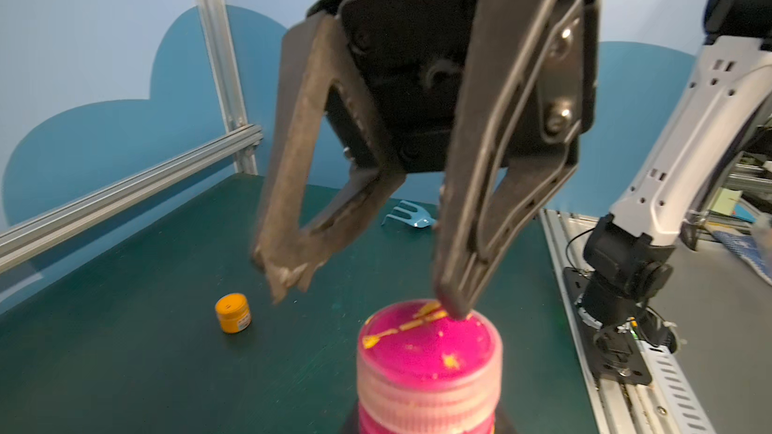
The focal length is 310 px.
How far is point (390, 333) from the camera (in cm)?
7.3
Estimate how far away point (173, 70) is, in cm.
55.4
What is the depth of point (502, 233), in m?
0.095
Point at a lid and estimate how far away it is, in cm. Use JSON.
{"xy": [232, 304], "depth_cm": 37.8}
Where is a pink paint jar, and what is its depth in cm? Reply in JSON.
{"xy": [429, 361], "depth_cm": 6.6}
